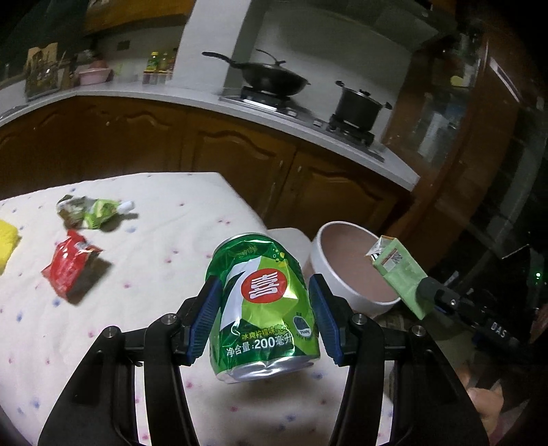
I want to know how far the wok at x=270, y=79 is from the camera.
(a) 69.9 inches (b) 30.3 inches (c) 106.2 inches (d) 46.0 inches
(b)
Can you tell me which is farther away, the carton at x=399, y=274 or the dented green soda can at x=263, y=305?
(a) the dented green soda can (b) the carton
(b)
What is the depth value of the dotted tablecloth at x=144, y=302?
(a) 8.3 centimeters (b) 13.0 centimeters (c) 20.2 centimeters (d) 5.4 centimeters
(c)
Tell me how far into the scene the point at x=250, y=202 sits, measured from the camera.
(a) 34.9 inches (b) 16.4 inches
(a)
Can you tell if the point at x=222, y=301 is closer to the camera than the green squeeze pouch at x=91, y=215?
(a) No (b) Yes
(b)
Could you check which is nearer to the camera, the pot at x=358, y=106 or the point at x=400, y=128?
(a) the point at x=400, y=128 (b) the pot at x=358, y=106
(b)
